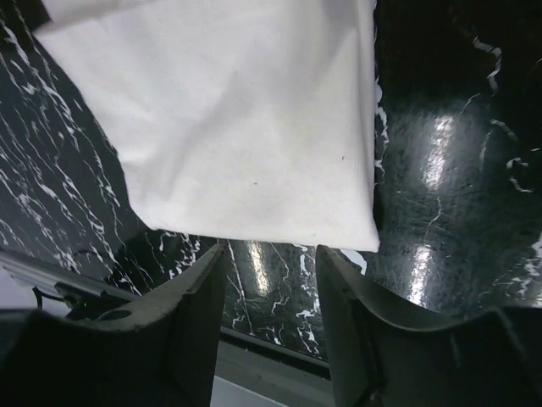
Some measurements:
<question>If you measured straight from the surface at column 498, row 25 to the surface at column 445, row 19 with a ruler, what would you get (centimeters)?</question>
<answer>about 2.2cm</answer>
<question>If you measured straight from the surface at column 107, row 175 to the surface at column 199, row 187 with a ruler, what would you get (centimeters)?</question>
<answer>about 15.2cm</answer>
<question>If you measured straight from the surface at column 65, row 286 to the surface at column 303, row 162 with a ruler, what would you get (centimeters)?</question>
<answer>about 58.1cm</answer>
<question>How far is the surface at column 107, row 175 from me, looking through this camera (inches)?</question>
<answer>about 13.5in</answer>
